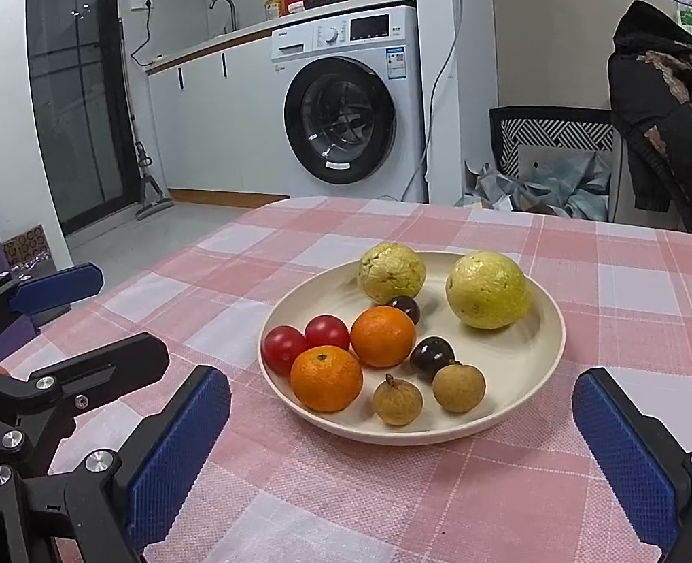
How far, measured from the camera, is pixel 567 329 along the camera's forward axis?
273 mm

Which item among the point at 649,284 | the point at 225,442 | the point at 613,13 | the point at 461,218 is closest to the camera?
the point at 225,442

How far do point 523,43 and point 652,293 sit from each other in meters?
1.930

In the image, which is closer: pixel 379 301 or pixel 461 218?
pixel 379 301

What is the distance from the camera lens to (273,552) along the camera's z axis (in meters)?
0.163

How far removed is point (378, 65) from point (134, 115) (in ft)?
6.102

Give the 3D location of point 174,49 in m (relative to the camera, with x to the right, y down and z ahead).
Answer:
(-1.286, -1.609, 2.467)

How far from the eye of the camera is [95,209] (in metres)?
2.273

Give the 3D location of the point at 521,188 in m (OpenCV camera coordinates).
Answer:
(0.677, -0.357, 1.485)

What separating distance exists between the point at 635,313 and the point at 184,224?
2.262 meters

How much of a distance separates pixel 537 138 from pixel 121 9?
269.7cm

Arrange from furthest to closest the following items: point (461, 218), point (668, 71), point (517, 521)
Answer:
1. point (668, 71)
2. point (461, 218)
3. point (517, 521)

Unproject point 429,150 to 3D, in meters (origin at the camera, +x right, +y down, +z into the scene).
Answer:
(0.309, -0.489, 1.486)

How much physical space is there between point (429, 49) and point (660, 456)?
5.011 ft

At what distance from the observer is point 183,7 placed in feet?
7.868

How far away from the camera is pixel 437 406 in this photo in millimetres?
231

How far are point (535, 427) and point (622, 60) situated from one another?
1235 mm

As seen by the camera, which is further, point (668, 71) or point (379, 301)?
point (668, 71)

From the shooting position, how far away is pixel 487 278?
0.863 feet

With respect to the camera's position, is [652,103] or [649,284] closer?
[649,284]

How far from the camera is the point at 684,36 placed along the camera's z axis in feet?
2.788

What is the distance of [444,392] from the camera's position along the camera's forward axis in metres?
0.217

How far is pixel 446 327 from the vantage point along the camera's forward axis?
0.976 ft
